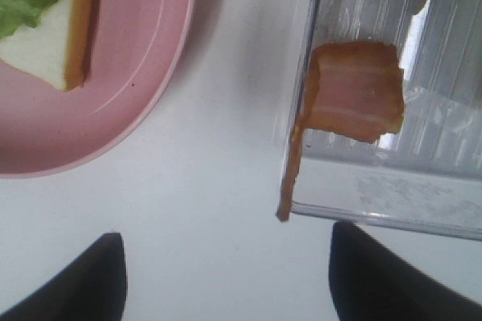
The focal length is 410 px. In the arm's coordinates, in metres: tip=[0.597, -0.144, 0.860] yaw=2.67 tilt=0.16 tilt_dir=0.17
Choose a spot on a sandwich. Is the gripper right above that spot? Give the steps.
Sandwich: at (25, 17)
Going straight down, the gripper lands at: (242, 117)
Offset right in the image ≈ -0.099 m
Offset up in the image ≈ 0.051 m
Image right, in the arm's axes = (cos(yaw), sin(yaw)) = (cos(2.67), sin(2.67)) = (-0.891, 0.454)
Image up, in the arm's axes = (-sin(yaw), cos(yaw)) = (-0.454, -0.891)
Move = offset right × image right + offset up × image up = -0.099 × (-0.891, 0.454) + 0.051 × (-0.454, -0.891) = (0.065, -0.090) m
New position = tip + move = (0.597, -0.144) + (0.065, -0.090) = (0.662, -0.234) m
Distance to move = √(0.065² + (-0.090)²) = 0.111 m
Lined up (within 0.02 m)? 0.111 ≥ 0.02, so no
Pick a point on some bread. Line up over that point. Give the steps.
Bread: at (47, 51)
Going straight down, the gripper lands at: (242, 117)
Offset right in the image ≈ -0.091 m
Offset up in the image ≈ 0.036 m
Image right, in the arm's axes = (cos(yaw), sin(yaw)) = (cos(2.67), sin(2.67)) = (-0.891, 0.454)
Image up, in the arm's axes = (-sin(yaw), cos(yaw)) = (-0.454, -0.891)
Move = offset right × image right + offset up × image up = -0.091 × (-0.891, 0.454) + 0.036 × (-0.454, -0.891) = (0.065, -0.073) m
New position = tip + move = (0.597, -0.144) + (0.065, -0.073) = (0.662, -0.217) m
Distance to move = √(0.065² + (-0.073)²) = 0.098 m
Already lined up (within 0.02 m)? 0.098 ≥ 0.02, so no
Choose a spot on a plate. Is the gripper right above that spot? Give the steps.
Plate: at (24, 128)
Going straight down, the gripper lands at: (242, 117)
Offset right in the image ≈ -0.118 m
Offset up in the image ≈ -0.010 m
Image right, in the arm's axes = (cos(yaw), sin(yaw)) = (cos(2.67), sin(2.67)) = (-0.891, 0.454)
Image up, in the arm's axes = (-sin(yaw), cos(yaw)) = (-0.454, -0.891)
Move = offset right × image right + offset up × image up = -0.118 × (-0.891, 0.454) + (-0.010) × (-0.454, -0.891) = (0.110, -0.045) m
New position = tip + move = (0.597, -0.144) + (0.110, -0.045) = (0.707, -0.189) m
Distance to move = √(0.110² + (-0.045)²) = 0.119 m
Lined up (within 0.02 m)? 0.119 ≥ 0.02, so no
